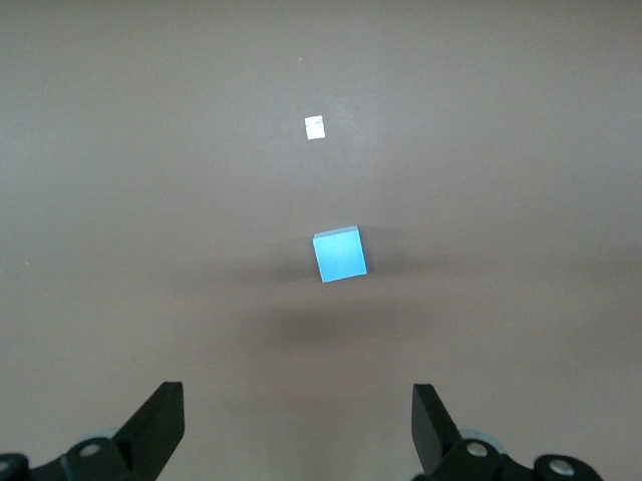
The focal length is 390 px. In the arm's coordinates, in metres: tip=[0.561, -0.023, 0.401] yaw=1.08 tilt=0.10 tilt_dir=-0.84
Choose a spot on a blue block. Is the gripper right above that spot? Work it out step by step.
Blue block: at (337, 248)
Going straight down, the gripper lands at: (326, 240)
Gap right in the picture ~ 0.015 m
Gap up in the picture ~ -0.011 m
Picture right, in the arm's axes = (cos(yaw), sin(yaw)) = (cos(1.08), sin(1.08)) = (0.471, 0.882)
Picture up, in the arm's axes = (-sin(yaw), cos(yaw)) = (-0.882, 0.471)
Move = gap right * picture right + gap up * picture up = 0.015 * (0.471, 0.882) + (-0.011) * (-0.882, 0.471) = (0.017, 0.008) m
Target = tip + move = (0.561, -0.023) + (0.017, 0.008) = (0.578, -0.015) m
Distance to move = sqrt(0.017**2 + 0.008**2) = 0.019 m
Lined up (within 0.02 m)? 0.019 < 0.02, so yes
